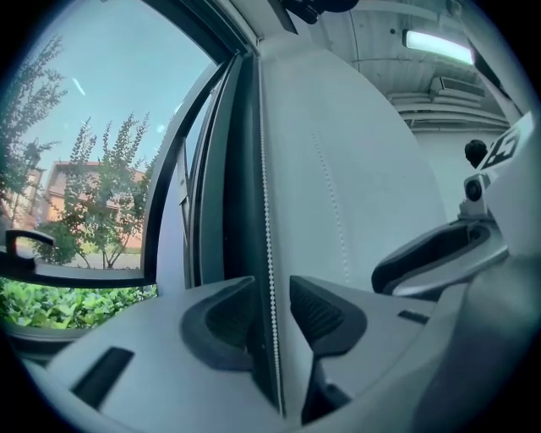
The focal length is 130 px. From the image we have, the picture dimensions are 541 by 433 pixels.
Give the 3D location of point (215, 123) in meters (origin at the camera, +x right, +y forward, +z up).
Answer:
(-0.084, 0.160, 0.141)

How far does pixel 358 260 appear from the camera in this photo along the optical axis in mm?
124

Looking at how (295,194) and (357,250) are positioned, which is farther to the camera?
(295,194)

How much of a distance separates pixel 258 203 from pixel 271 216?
29 mm

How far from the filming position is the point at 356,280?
12.1 cm

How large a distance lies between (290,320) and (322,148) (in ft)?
0.801

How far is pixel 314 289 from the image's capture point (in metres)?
0.070

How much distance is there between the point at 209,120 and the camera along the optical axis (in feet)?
0.548

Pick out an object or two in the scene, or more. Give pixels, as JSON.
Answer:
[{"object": "chain", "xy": [267, 213]}]

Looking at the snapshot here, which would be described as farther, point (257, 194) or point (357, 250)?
point (257, 194)

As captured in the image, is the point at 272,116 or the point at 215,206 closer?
the point at 215,206

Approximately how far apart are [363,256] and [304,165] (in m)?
0.140

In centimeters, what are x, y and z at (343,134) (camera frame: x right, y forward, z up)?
(10.6, 15.3, 11.8)

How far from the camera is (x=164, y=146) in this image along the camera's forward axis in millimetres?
231

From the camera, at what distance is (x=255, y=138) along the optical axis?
0.191m

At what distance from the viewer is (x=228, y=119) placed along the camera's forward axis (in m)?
0.188

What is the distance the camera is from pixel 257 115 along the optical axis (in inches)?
8.51

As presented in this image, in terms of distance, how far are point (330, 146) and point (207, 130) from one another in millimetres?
184
